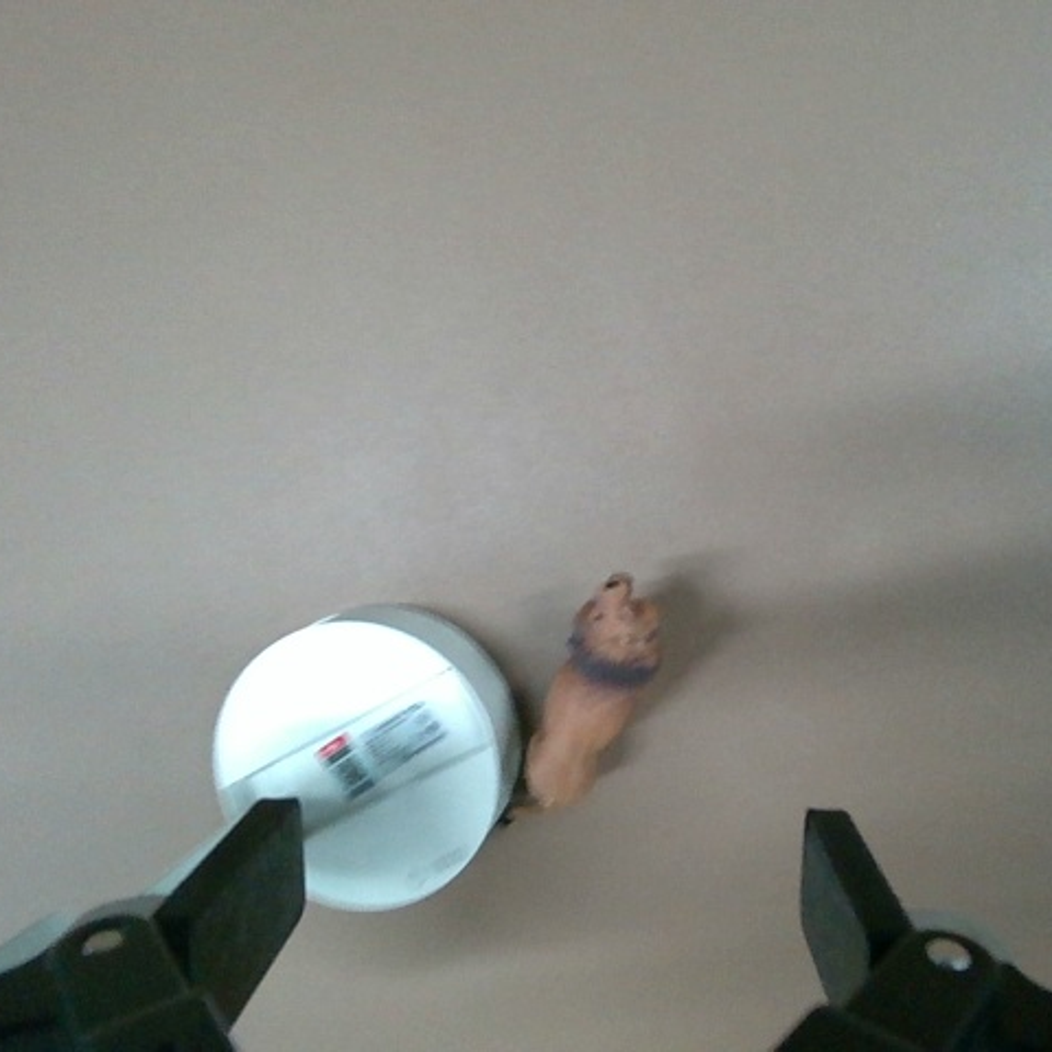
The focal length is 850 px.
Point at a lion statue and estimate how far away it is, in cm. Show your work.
Pixel: (595, 706)
Edge pixels: (552, 682), (634, 713)
Size in the image = √((634 − 552)² + (713 − 682)²) = 88 px
Physical size ≈ 3.1 cm
Depth = focal length × physical size ÷ size in the image = 850 × 3.1 ÷ 88 = 29.9 cm
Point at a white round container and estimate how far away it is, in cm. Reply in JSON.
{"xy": [362, 759], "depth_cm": 33.8}
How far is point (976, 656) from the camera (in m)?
0.33
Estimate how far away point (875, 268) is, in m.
0.32
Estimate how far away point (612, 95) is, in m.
0.33
